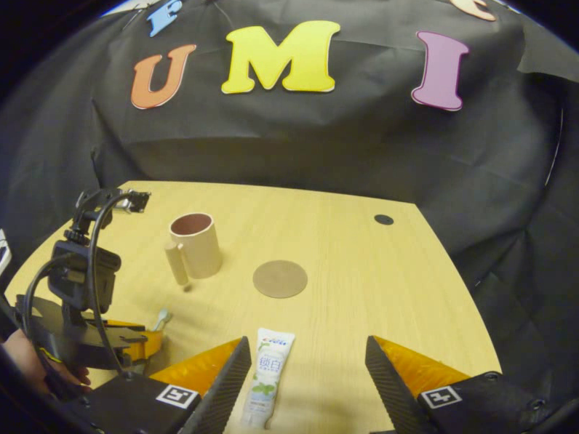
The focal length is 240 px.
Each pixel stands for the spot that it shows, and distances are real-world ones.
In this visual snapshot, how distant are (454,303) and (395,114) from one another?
0.555m

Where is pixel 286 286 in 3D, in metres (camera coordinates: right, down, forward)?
(-0.005, 0.120, 0.349)

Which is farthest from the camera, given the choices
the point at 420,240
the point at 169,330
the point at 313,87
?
the point at 313,87

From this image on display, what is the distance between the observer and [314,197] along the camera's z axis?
2.215 ft

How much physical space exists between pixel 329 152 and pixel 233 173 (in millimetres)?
318

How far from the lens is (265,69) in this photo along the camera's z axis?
0.570 metres

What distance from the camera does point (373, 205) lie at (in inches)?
25.54

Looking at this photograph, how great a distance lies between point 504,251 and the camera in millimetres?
547

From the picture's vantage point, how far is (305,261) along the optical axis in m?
0.408

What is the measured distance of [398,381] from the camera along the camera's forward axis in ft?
0.236

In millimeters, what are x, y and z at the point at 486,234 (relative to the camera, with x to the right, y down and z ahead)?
(642, 48, 570)

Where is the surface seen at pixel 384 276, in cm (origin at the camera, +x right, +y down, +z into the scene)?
(16.6, 11.7, 37.5)

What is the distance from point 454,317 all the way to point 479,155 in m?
0.557

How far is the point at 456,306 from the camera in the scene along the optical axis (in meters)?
0.299

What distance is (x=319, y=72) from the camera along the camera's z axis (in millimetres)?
546

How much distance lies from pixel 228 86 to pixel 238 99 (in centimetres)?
6.3

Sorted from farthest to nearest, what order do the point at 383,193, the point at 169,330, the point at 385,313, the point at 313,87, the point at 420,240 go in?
the point at 383,193 > the point at 313,87 > the point at 420,240 > the point at 385,313 > the point at 169,330

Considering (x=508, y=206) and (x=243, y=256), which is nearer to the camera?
(x=243, y=256)

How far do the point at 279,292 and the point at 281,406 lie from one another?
0.626 ft

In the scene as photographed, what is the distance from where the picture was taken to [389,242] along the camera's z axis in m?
0.477

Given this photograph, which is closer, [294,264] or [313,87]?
[294,264]

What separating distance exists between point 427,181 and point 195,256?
25.91 inches

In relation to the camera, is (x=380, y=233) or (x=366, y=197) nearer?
(x=380, y=233)
